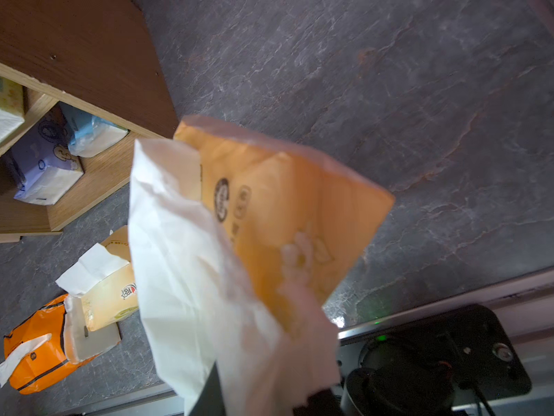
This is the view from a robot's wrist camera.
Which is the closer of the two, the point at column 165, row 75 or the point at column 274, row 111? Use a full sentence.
From the camera's viewpoint, the closer of the point at column 165, row 75 and the point at column 274, row 111 is the point at column 274, row 111.
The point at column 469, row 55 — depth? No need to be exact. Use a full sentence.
From the look of it, the point at column 469, row 55 is 249 mm from the camera.
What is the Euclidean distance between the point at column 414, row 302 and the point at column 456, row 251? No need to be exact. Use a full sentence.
The actual distance between the point at column 414, row 302 and the point at column 456, row 251 is close to 63 mm.
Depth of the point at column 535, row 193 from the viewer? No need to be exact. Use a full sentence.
The picture puts the point at column 535, row 193 at a depth of 228 mm.
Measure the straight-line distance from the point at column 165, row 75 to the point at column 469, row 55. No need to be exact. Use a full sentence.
The 3D distance between the point at column 165, row 75 and the point at column 469, row 55 comes to 406 mm.
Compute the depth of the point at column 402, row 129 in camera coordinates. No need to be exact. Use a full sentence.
The camera sees the point at column 402, row 129 at a depth of 263 mm.
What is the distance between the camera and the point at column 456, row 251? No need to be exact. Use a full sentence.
The estimated depth of the point at column 456, row 251 from the camera is 243 mm.
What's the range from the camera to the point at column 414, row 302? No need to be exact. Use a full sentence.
The estimated depth of the point at column 414, row 302 from the camera is 251 mm.
